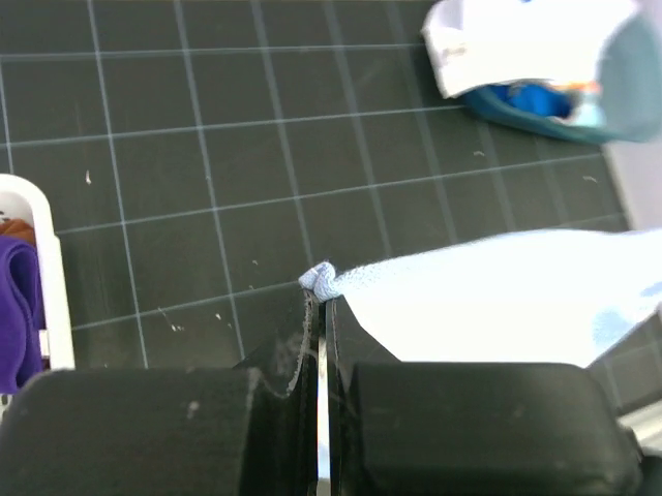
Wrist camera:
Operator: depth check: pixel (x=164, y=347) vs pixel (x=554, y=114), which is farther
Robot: Pixel (x=554, y=114).
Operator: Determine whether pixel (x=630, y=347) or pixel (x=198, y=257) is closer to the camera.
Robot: Pixel (x=198, y=257).
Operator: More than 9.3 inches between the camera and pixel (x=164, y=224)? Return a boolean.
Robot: True
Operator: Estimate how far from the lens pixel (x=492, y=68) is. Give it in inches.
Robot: 21 inches.
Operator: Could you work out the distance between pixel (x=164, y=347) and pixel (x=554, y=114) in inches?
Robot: 24 inches.
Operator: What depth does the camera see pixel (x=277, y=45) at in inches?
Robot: 22 inches.
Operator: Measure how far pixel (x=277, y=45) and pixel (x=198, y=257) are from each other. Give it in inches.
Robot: 12 inches.
